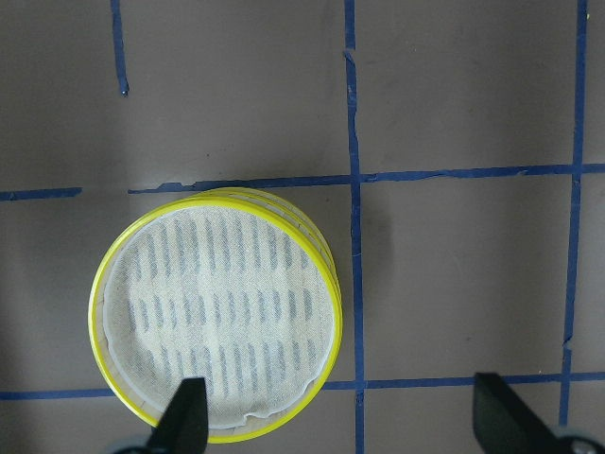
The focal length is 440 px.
From the camera's viewpoint, the closer of the spot at (25, 339) and the spot at (500, 421) is the spot at (500, 421).
The z-distance from the camera to the spot at (119, 301) is 40.7 cm.
Between the spot at (182, 367) and the spot at (474, 187), the distance is 35.3 cm.
The distance between the lens and the spot at (182, 367) is 43.1 cm.
From the lens, the spot at (185, 215) is about 40.0 cm away.
The depth of the spot at (474, 187) is 47.2 cm.
